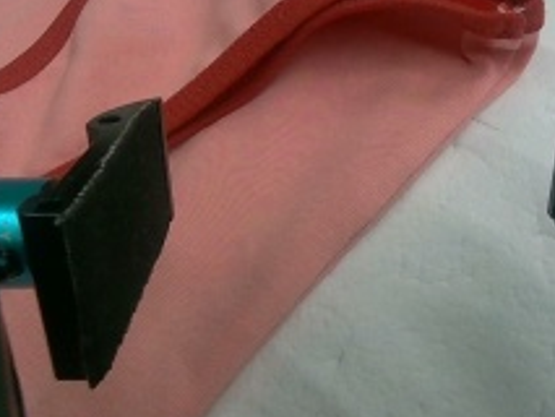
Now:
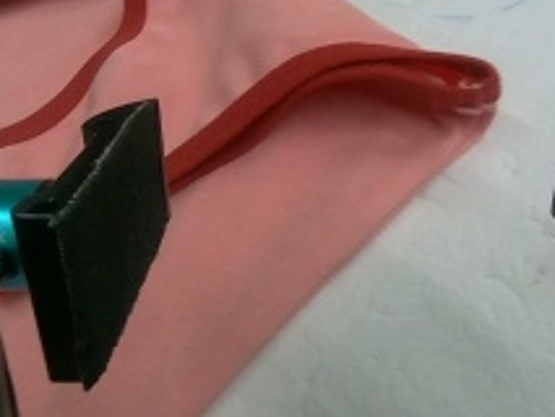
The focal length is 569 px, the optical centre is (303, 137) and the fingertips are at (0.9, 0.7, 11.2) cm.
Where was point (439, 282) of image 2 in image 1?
[482, 242]
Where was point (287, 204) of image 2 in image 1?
[302, 157]
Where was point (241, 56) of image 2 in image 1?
out of view
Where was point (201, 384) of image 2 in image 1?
[216, 366]
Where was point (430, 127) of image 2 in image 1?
[460, 65]
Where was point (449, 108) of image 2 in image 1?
[483, 41]
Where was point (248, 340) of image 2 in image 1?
[266, 314]
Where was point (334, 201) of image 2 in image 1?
[356, 153]
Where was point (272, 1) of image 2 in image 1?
out of view
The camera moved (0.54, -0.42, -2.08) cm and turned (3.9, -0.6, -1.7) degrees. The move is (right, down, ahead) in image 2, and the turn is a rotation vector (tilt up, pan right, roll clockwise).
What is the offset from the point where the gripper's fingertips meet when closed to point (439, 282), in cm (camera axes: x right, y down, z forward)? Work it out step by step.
Match in image 1: (482, 242)
Lens distortion: small
Corrected for the turn = (482, 242) rotated by (-3.9, 0.6, 1.7) degrees = (488, 289)
Parallax in x = 488 - 439 = 49 px
Pixels from centre = 488 - 303 = 185 px
Depth = (focal length * move right - pixels from centre * move ahead) / parallax = (569 * 0.54 - 185 * (-2.08)) / 49 = (307.26 - (-384.8)) / 49 = 692.06 / 49 = 14.1 cm
Right of the camera = (x - centre x) * depth / focal length = (439 - 303) * 14.1 / 569 = 3.4 cm
Down from the camera = (y - centre y) * depth / focal length = (282 - 137) * 14.1 / 569 = 3.6 cm
Offset = (right, down, depth) - fingertips = (3.4, 3.6, 14.1) - (0.9, 0.7, 11.2) = (2.5, 2.9, 2.9) cm
Between the fingers? no
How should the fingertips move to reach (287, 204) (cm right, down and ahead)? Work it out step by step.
Match in image 1: (302, 157)
Lens distortion: small
Corrected for the turn = (302, 157) rotated by (-3.9, 0.6, 1.7) degrees = (307, 196)
Parallax in x = 307 - 287 = 20 px
Pixels from centre = 307 - 303 = 4 px
Depth = (focal length * move right - pixels from centre * move ahead) / parallax = (569 * 0.54 - 4 * (-2.08)) / 20 = (307.26 - (-8.32)) / 20 = 315.58 / 20 = 15.8 cm
Right of the camera = (x - centre x) * depth / focal length = (287 - 303) * 15.8 / 569 = -0.4 cm
Down from the camera = (y - centre y) * depth / focal length = (204 - 137) * 15.8 / 569 = 1.9 cm
Offset = (right, down, depth) - fingertips = (-0.4, 1.9, 15.8) - (0.9, 0.7, 11.2) = (-1.3, 1.2, 4.6) cm
Between the fingers? no
